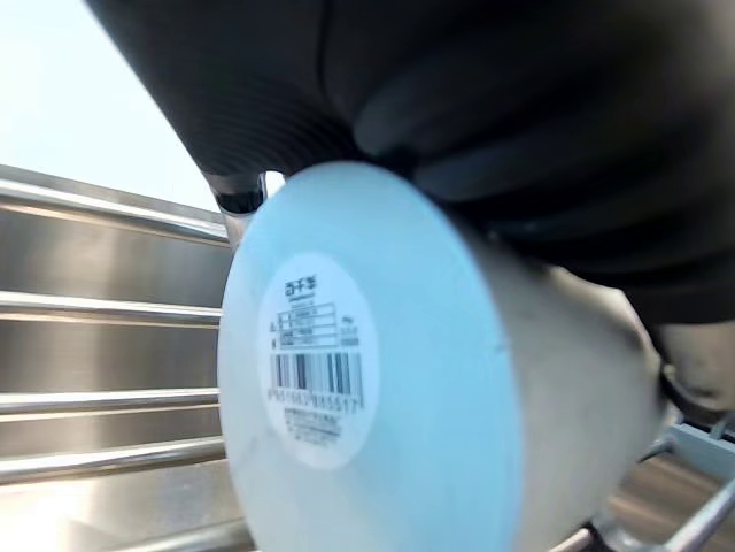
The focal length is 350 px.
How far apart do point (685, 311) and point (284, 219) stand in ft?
0.269

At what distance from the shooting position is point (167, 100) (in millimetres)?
71

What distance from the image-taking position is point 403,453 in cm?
6.0

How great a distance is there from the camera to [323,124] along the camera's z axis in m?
0.072

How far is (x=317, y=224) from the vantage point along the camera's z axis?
0.073 meters

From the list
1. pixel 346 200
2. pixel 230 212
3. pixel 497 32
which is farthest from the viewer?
pixel 230 212

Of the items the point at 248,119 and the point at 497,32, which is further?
the point at 248,119

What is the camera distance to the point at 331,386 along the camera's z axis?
0.232ft

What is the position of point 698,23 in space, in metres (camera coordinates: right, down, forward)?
(0.040, -0.033, 0.042)

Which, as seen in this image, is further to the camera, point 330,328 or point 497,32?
point 330,328

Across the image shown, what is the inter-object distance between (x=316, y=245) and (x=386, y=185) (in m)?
0.020

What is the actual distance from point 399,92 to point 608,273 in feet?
0.157

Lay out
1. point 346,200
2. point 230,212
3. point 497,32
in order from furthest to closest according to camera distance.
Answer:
point 230,212 → point 346,200 → point 497,32

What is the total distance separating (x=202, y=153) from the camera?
87 mm

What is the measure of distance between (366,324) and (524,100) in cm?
4.4

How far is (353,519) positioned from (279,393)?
3.1cm

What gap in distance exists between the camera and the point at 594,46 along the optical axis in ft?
0.148

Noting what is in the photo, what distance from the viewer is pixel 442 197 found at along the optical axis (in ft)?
0.200

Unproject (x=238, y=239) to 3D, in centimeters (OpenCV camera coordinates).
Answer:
(-4.6, -1.5, 11.4)

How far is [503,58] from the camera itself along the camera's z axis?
1.89 inches

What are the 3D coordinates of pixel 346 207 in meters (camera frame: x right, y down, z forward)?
(-0.006, -0.016, 0.069)

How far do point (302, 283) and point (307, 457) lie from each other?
0.124 feet

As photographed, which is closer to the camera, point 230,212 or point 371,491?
point 371,491
